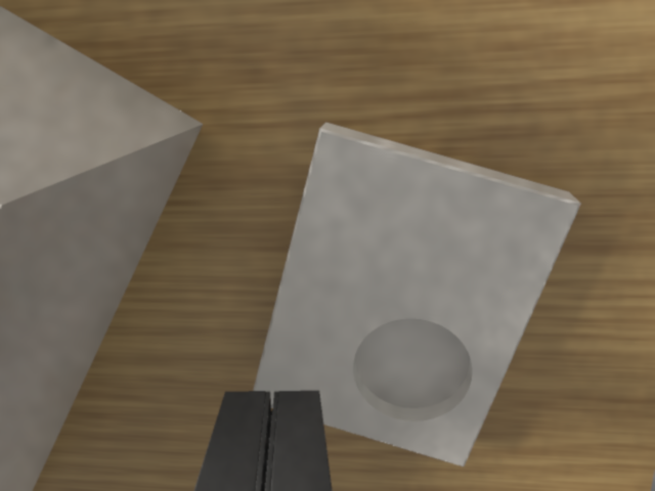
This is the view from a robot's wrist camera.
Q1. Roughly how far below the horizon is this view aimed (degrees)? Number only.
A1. 69

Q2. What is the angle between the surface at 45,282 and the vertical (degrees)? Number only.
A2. 0

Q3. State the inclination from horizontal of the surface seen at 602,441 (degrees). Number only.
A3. 0

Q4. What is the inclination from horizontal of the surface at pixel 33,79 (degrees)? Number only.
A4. 90

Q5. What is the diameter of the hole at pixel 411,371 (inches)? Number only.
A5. 1

